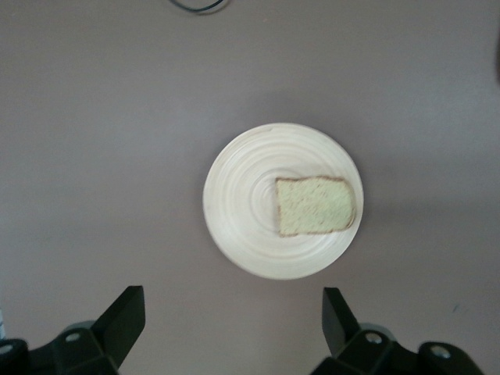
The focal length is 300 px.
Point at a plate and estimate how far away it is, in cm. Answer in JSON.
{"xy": [240, 208], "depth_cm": 61.2}
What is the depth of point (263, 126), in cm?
55.9
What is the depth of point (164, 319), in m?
0.684
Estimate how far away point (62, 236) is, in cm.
68.0
